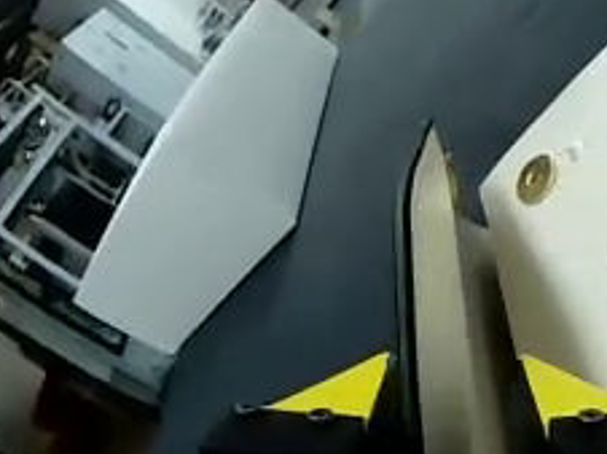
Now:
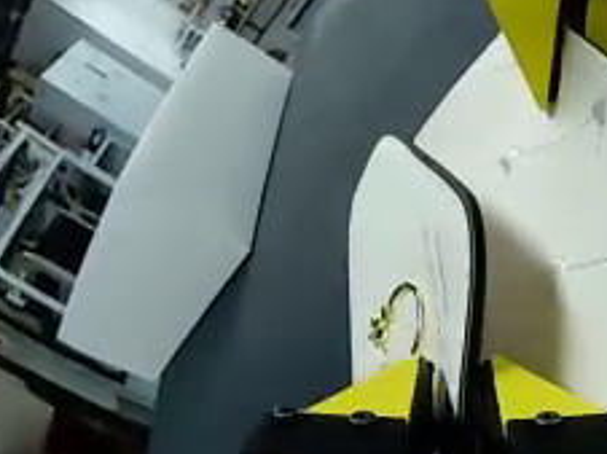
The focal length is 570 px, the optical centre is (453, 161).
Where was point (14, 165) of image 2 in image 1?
[27, 128]
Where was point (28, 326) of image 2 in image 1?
[28, 289]
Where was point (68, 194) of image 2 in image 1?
[79, 161]
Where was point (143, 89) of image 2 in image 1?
[163, 63]
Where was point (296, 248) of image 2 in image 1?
[349, 225]
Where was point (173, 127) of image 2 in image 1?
[214, 95]
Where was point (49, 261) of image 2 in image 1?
[55, 227]
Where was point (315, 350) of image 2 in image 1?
[376, 330]
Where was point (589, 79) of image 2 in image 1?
out of view
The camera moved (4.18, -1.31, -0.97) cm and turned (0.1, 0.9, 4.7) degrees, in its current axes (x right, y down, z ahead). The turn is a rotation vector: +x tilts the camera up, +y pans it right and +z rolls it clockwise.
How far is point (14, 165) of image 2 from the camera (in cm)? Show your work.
In image 1: (27, 128)
Lens distortion: too large to triangulate
Depth ≈ 318.1 cm
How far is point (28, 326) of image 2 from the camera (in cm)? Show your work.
In image 1: (28, 289)
Lens distortion: too large to triangulate
Depth ≈ 239.7 cm
